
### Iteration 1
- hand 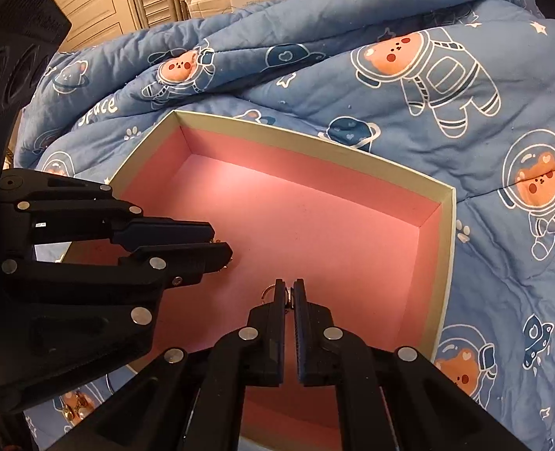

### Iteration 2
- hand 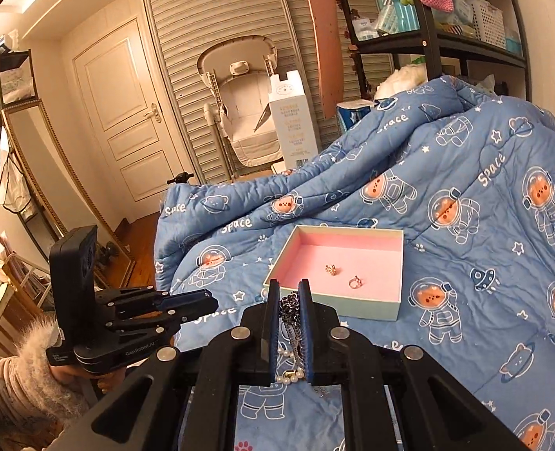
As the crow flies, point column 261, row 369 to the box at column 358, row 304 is 26.6 cm.
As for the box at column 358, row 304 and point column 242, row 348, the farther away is the box at column 358, row 304.
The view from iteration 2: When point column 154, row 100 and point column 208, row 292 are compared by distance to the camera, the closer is point column 208, row 292.
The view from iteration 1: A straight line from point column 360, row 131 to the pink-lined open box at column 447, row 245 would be 12.0 cm long.
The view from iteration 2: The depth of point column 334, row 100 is 87.3 cm.
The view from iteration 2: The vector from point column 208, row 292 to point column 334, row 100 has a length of 91.1 cm.
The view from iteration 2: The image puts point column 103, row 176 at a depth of 203.3 cm.
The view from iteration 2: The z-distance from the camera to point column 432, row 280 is 32.3 cm.
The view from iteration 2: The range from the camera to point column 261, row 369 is 6.3 cm.
